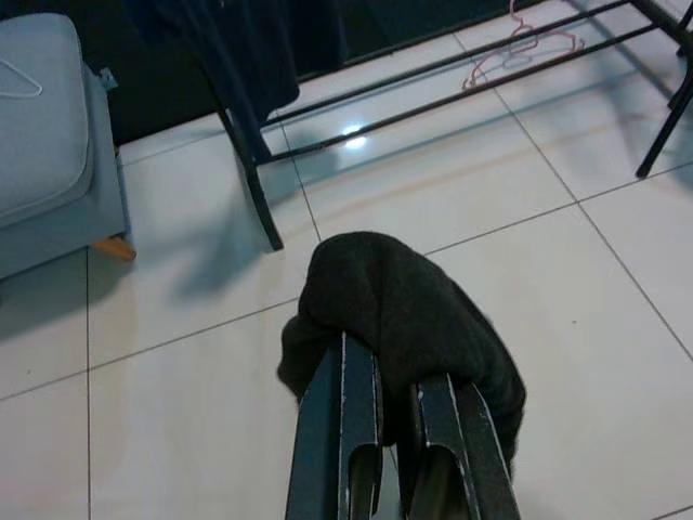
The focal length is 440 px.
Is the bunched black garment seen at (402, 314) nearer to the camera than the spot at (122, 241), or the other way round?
the bunched black garment seen at (402, 314)
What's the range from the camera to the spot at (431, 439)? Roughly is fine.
7 cm
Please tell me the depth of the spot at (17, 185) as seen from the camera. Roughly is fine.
69 cm
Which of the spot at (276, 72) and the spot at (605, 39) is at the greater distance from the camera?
the spot at (605, 39)
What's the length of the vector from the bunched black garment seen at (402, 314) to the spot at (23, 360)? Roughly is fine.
107 cm
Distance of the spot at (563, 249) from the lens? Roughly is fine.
86 cm
